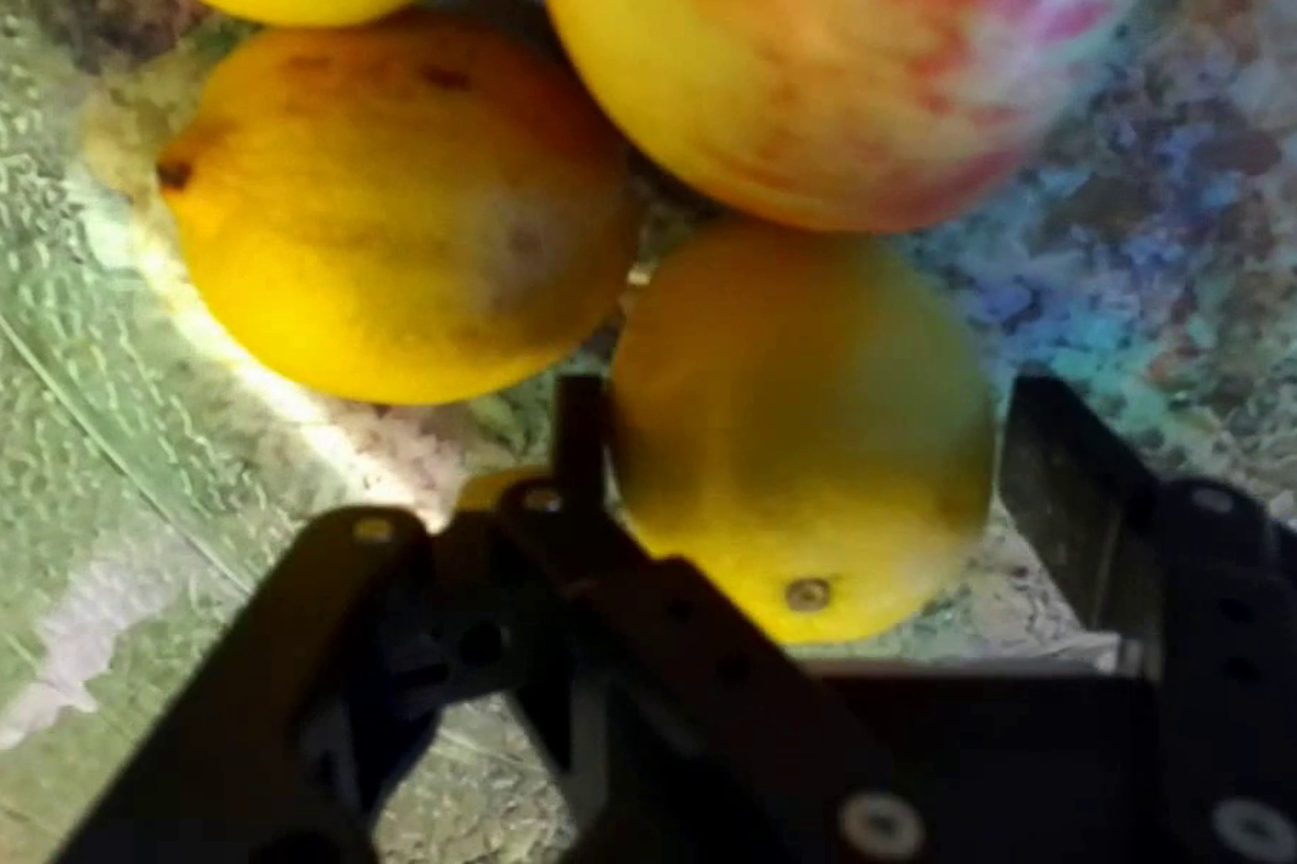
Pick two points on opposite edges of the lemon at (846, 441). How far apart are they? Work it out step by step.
True size: about 5.3 cm
Endpoints: (609, 415), (997, 459)
Size in pixels = sqrt((997 - 609)^2 + (459 - 415)^2) = 390 px
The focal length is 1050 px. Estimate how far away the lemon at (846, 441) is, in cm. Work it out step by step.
Distance from the camera = focal length * true size / size in pixels = 1050 * 5.3 / 390 = 14.3 cm
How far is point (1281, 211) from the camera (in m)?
0.184
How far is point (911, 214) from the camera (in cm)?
12.4
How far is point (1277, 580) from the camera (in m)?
0.102
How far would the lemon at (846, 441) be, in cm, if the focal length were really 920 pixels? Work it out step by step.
Distance from the camera = focal length * true size / size in pixels = 920 * 5.3 / 390 = 12.5 cm
